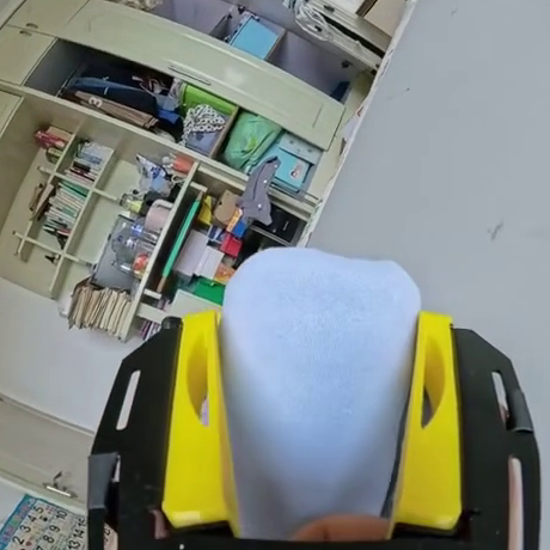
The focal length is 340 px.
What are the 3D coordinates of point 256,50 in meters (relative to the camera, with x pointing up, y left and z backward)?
(1.691, 0.171, -2.259)

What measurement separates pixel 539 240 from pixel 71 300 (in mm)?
2473

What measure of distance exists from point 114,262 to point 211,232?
753 mm

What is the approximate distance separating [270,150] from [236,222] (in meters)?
0.59

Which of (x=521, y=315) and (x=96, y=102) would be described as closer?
(x=521, y=315)

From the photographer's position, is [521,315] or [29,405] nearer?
[521,315]

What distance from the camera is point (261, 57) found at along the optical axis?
227.0cm

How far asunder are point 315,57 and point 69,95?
1896mm

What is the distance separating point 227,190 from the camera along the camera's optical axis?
235.4cm

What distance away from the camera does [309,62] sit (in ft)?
8.07

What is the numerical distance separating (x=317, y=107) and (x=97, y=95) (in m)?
1.60

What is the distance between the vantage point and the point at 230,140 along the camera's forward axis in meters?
2.30

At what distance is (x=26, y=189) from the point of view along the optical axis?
239.8 centimetres

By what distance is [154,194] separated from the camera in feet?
7.89

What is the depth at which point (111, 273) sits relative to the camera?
2.33m

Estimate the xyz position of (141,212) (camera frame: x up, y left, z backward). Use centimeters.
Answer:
(48.1, 100.0, -242.4)

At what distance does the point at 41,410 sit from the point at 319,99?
3.32 m

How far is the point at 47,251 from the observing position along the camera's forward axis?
2407 millimetres

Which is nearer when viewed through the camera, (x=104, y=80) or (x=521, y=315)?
(x=521, y=315)

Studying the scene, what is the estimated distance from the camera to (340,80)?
2.56 meters

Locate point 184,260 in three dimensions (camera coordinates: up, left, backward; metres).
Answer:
(0.117, 0.669, -2.459)
